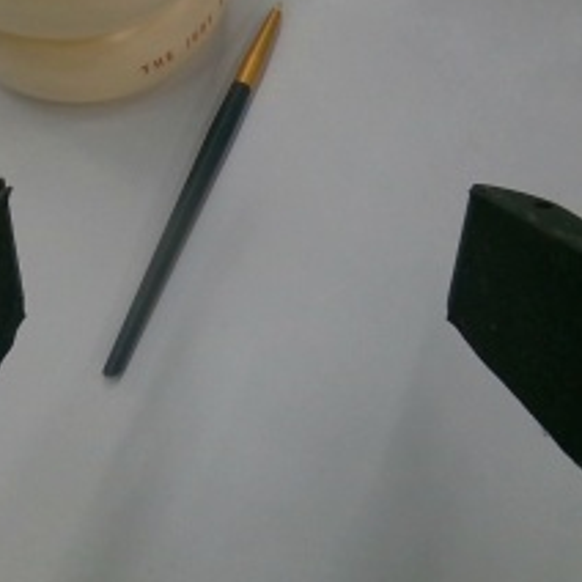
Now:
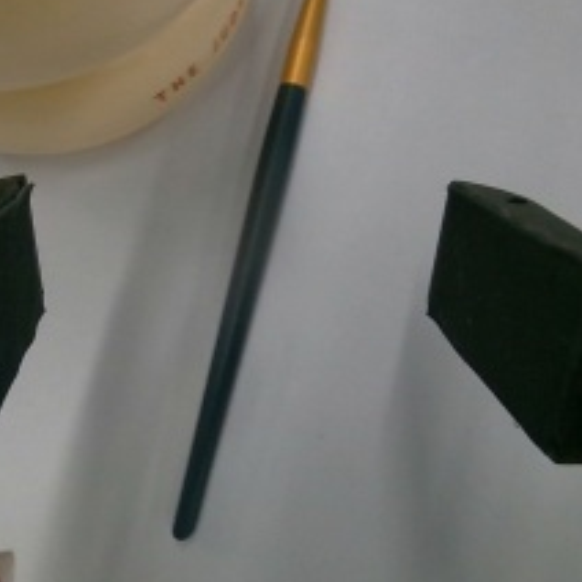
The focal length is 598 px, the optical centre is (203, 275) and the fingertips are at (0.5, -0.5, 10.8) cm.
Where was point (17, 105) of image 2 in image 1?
[47, 51]
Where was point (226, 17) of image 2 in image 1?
[197, 25]
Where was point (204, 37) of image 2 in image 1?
[180, 33]
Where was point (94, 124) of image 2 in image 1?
[97, 80]
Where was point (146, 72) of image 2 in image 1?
[137, 49]
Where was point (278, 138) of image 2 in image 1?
[219, 129]
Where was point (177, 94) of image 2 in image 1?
[158, 71]
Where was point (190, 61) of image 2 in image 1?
[168, 48]
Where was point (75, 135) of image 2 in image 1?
[83, 87]
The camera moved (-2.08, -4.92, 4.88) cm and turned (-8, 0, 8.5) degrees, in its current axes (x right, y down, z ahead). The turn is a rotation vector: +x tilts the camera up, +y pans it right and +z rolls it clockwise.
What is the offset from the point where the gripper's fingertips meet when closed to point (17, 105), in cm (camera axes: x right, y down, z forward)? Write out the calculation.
Same point in image 1: (47, 51)
Lens distortion: small
With the camera's turn undone = (47, 51) rotated by (8, 0, -8.5) degrees = (-3, -22)
Parallax in y = -22 - 105 = -127 px
Pixels from centre = -22 - 275 = -297 px
Depth = (focal length · move down - pixels from centre · move ahead) / parallax = (598 · (-4.92) - (-297) · 4.88) / (-127) = (-2942.16 - (-1449.36)) / (-127) = -1492.8 / (-127) = 11.8 cm
Right of the camera = (x - centre x) · depth / focal length = (17 - 203) · 11.8 / 598 = -3.7 cm
Down from the camera = (y - centre y) · depth / focal length = (105 - 275) · 11.8 / 598 = -3.4 cm
Offset = (right, down, depth) - fingertips = (-3.7, -3.4, 11.8) - (0.5, -0.5, 10.8) = (-4.2, -2.9, 1.0) cm
Between the fingers? no
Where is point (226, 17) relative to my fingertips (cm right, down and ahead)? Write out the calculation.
Same point in image 1: (197, 25)
Lens distortion: small
With the camera's turn undone = (197, 25) rotated by (8, 0, -8.5) degrees = (151, -76)
Parallax in y = -76 - 17 = -93 px
Pixels from centre = -76 - 275 = -351 px
Depth = (focal length · move down - pixels from centre · move ahead) / parallax = (598 · (-4.92) - (-351) · 4.88) / (-93) = (-2942.16 - (-1712.88)) / (-93) = -1229.28 / (-93) = 13.2 cm
Right of the camera = (x - centre x) · depth / focal length = (226 - 203) · 13.2 / 598 = 0.5 cm
Down from the camera = (y - centre y) · depth / focal length = (17 - 275) · 13.2 / 598 = -5.7 cm
Offset = (right, down, depth) - fingertips = (0.5, -5.7, 13.2) - (0.5, -0.5, 10.8) = (0.0, -5.2, 2.4) cm
Between the fingers? no
